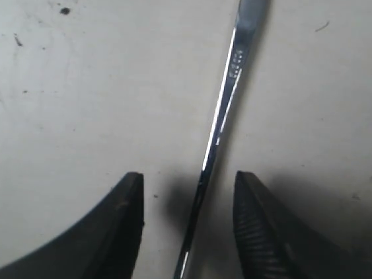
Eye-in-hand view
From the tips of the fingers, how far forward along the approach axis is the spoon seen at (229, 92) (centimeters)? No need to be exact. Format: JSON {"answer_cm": 3}
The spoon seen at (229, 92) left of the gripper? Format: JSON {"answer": false}
